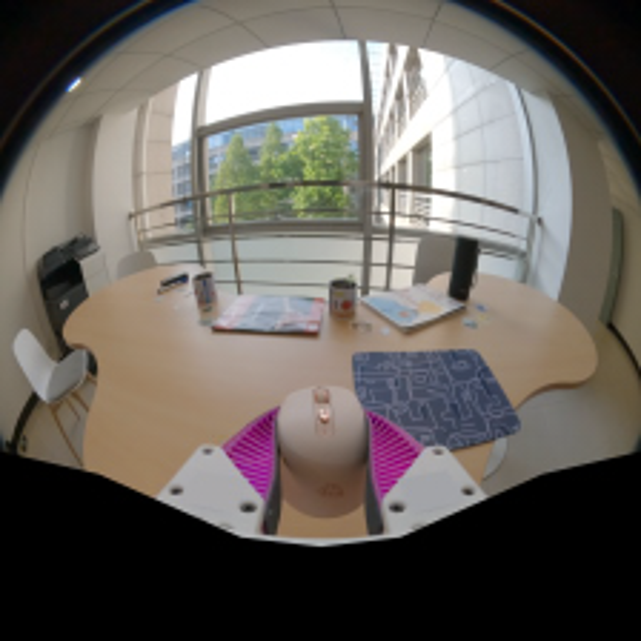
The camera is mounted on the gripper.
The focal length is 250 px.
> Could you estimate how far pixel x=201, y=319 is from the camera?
approximately 66.7 cm
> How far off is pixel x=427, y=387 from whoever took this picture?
approximately 41.8 cm
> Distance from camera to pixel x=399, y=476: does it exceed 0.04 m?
yes
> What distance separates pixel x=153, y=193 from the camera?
approximately 216.4 cm
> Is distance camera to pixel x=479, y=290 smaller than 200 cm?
yes
